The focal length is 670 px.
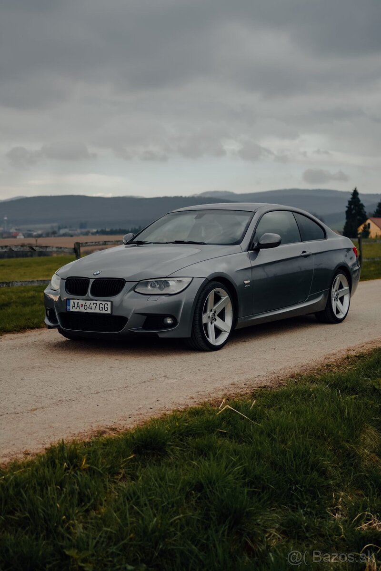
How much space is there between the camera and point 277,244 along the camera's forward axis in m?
7.61

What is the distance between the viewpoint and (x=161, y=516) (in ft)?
9.32

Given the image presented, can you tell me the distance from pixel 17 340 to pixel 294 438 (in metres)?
4.99

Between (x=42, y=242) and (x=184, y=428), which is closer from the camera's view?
(x=184, y=428)

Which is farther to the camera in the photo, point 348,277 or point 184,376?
point 348,277

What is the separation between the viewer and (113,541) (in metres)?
2.67

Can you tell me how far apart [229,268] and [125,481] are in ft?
13.3

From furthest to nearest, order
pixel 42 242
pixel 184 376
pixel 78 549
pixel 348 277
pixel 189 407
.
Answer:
pixel 42 242 > pixel 348 277 > pixel 184 376 > pixel 189 407 > pixel 78 549

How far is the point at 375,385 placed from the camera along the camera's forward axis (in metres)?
5.07

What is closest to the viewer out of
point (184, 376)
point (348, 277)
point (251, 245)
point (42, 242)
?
point (184, 376)

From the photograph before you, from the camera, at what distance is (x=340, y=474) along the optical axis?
3572 millimetres

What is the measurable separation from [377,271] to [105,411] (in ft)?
55.6

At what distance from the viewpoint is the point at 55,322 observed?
7262mm

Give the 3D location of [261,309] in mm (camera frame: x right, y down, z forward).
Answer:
(804, 266, 7582)

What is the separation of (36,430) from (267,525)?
1720 millimetres

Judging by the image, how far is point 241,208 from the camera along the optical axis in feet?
27.1

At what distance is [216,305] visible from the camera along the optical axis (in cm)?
693

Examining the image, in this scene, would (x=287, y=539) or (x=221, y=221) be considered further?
(x=221, y=221)

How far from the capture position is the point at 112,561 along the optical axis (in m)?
2.57

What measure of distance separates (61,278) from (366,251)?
1355 inches

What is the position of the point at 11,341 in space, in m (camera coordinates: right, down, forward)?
(-2.11, 0.67, 7.93)

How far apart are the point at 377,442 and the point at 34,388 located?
264cm

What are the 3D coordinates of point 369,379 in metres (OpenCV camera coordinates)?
(1.43, 0.75, 5.36)
